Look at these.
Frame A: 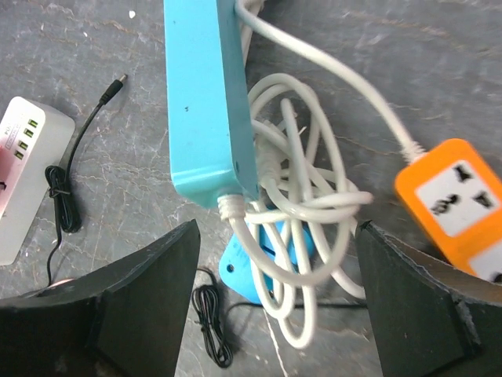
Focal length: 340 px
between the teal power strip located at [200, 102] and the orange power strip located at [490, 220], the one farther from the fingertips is the orange power strip.
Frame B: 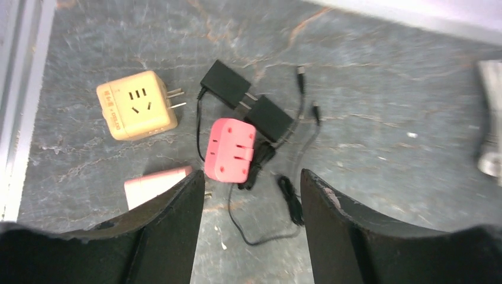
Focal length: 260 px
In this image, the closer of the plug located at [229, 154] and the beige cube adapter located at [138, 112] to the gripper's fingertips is the plug.
